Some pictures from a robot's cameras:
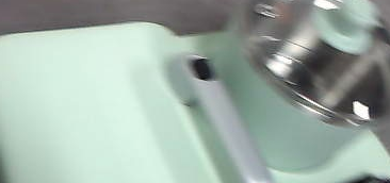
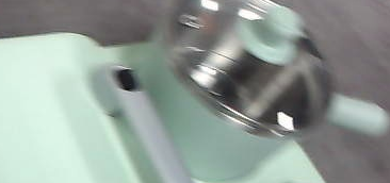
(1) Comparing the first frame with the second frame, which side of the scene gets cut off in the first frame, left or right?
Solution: Right
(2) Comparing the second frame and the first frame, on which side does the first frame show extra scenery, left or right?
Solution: Left
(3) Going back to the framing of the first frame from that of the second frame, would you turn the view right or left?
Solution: Left
